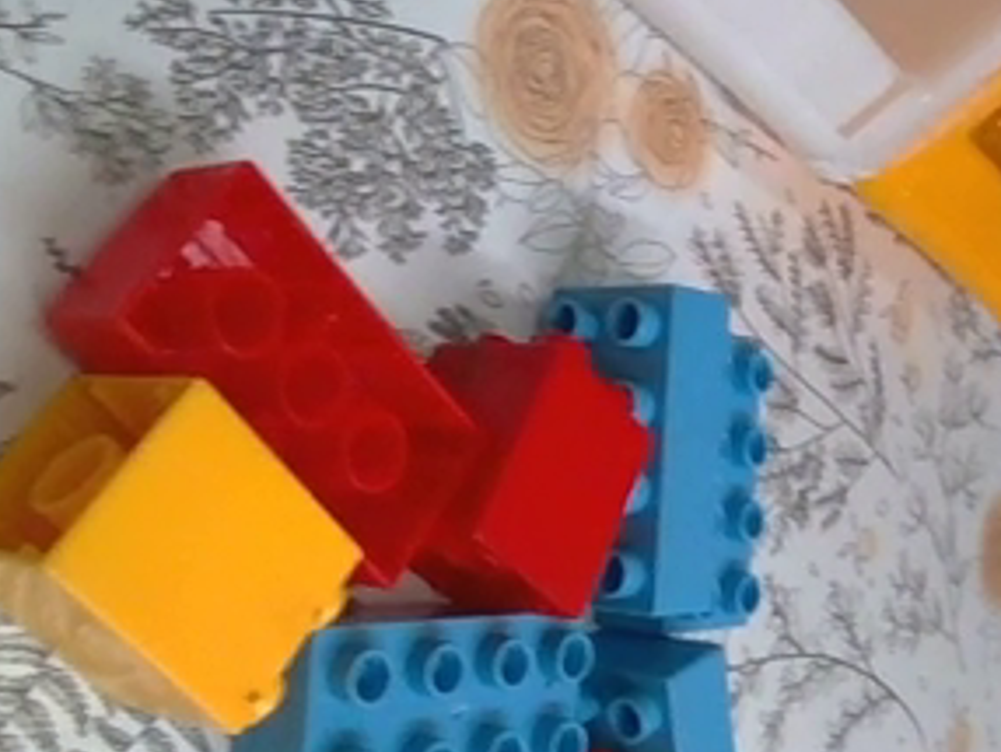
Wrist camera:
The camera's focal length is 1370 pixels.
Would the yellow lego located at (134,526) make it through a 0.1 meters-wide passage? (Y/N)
Y.
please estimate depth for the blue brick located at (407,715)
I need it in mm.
Approximately 224 millimeters.
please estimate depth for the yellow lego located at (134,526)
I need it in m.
Looks like 0.17 meters.
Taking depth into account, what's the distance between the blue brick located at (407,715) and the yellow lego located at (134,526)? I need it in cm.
roughly 7 centimeters
